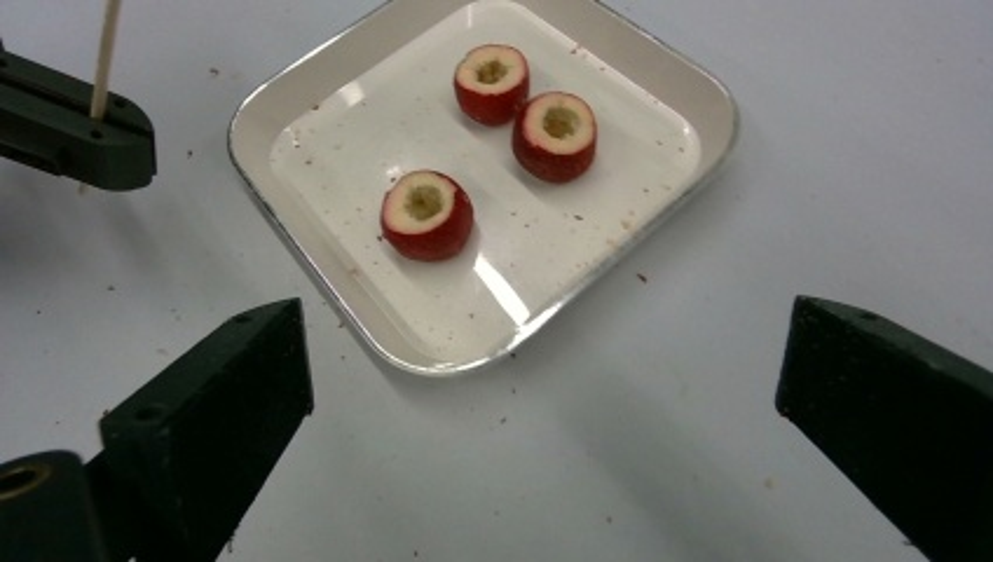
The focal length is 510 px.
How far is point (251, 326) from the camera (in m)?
0.077
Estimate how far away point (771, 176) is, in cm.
18.2
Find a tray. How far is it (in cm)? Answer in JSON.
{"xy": [352, 120], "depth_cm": 21.2}
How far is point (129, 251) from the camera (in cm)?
20.1
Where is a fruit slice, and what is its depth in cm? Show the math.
Location: (425, 216)
Edges: (382, 216), (471, 216)
Apparent size = 471 − 382 = 89 px
True size ≈ 2.9 cm
Depth = focal length × true size / apparent size = 510 × 2.9 / 89 = 16.6 cm
